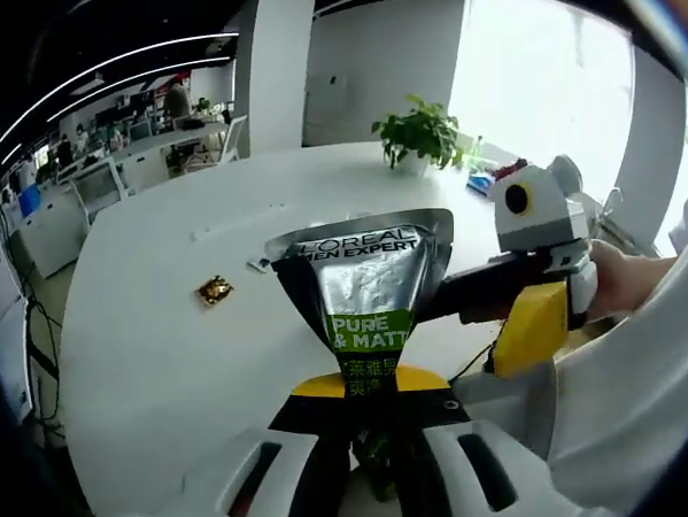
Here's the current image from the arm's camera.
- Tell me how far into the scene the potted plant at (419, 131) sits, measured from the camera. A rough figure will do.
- Approx. 82cm.
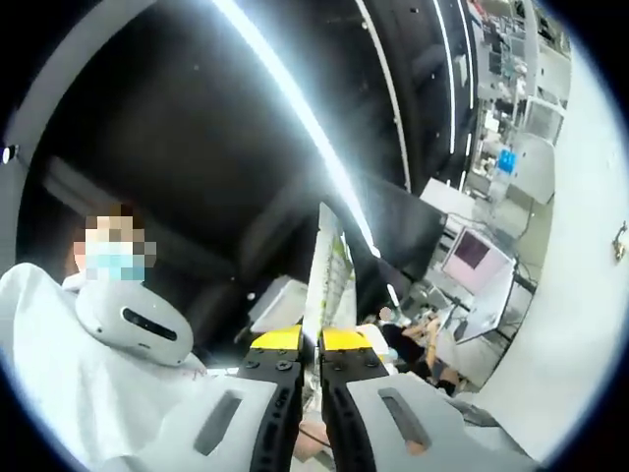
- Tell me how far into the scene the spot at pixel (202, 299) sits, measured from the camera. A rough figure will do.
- Approx. 250cm.
